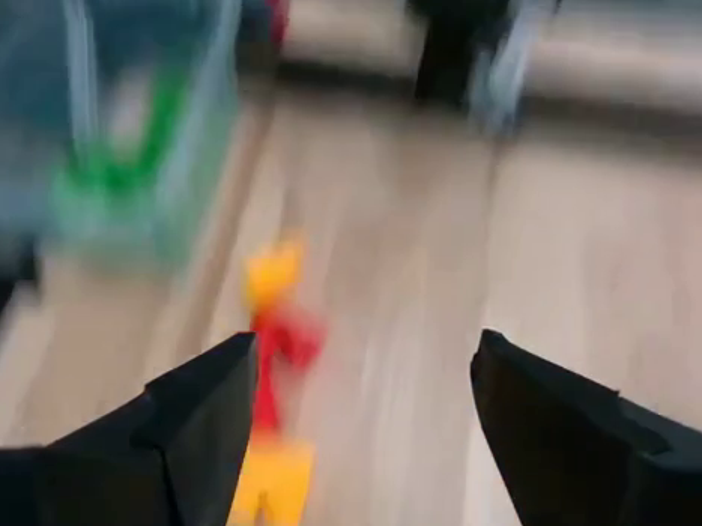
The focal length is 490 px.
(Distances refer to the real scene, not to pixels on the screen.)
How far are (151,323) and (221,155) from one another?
0.648 feet

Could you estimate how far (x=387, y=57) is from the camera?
1.926 ft

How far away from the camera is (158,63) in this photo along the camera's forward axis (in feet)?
1.741

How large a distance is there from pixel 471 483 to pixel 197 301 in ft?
0.924

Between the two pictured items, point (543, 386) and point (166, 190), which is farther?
point (166, 190)

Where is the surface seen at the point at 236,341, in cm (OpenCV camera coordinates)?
(-2.3, 1.6, 9.7)

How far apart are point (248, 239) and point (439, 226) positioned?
0.190 meters

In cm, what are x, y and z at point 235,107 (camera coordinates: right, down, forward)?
(-13.3, -17.8, 55.1)

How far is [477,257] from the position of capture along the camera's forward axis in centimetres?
47.6

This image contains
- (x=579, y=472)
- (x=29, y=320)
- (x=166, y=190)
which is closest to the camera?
(x=579, y=472)

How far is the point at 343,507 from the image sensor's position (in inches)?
14.83

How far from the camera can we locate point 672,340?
44.8 cm

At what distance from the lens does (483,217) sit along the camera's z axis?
1.631 ft

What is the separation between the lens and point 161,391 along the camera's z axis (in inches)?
2.84

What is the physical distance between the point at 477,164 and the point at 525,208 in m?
0.069

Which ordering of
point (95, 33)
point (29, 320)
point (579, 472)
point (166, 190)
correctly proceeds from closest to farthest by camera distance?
point (579, 472), point (166, 190), point (29, 320), point (95, 33)

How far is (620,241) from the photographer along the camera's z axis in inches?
19.32

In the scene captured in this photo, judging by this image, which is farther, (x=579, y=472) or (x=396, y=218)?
(x=396, y=218)

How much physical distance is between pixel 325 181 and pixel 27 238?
29.6cm

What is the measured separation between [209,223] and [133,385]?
0.559ft

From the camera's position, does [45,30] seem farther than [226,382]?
Yes

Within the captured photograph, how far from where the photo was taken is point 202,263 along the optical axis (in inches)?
18.24

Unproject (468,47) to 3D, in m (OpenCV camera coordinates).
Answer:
(0.110, -0.203, 0.464)
